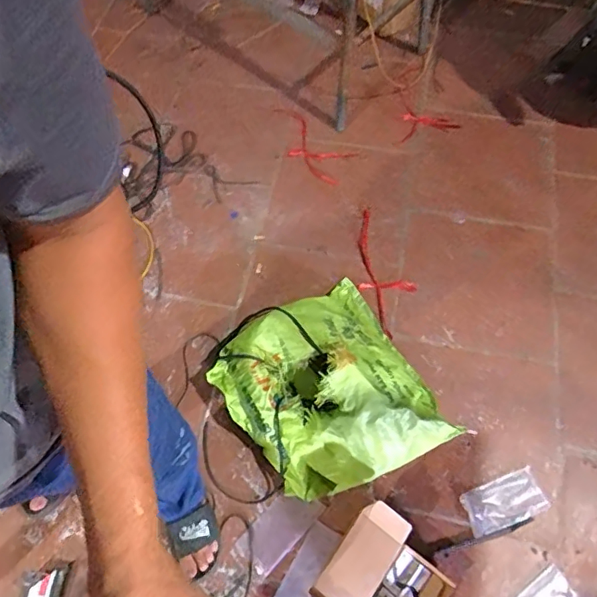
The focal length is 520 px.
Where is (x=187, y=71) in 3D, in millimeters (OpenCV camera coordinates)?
(-376, -770, 1749)

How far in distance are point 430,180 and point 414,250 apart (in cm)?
29.3

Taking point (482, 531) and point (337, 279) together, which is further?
point (337, 279)

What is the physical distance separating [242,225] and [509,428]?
2.745 ft

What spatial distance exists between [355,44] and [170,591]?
141.9 cm

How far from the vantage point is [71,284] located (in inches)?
13.47

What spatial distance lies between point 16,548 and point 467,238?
1318mm

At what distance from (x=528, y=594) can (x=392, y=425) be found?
1.386 feet

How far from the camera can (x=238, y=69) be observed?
1.722m

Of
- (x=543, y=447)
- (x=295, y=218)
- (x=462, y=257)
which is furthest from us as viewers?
(x=295, y=218)

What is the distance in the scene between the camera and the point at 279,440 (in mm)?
1129

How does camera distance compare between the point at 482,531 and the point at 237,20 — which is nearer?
the point at 482,531

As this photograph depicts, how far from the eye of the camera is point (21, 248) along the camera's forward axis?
13.11 inches

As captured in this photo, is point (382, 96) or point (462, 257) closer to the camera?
point (462, 257)

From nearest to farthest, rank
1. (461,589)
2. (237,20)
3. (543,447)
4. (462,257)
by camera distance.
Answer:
(461,589) → (543,447) → (462,257) → (237,20)

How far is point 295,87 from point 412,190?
1.630 feet

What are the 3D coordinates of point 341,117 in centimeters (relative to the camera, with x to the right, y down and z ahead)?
(12.6, -53.1, 153.9)

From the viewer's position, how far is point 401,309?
137.8cm

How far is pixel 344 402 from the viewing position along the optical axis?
1128 mm

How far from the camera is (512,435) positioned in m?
1.221

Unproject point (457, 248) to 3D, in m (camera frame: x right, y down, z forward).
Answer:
(0.420, -0.135, 1.412)

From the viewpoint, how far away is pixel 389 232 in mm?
1451

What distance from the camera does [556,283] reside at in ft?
4.500
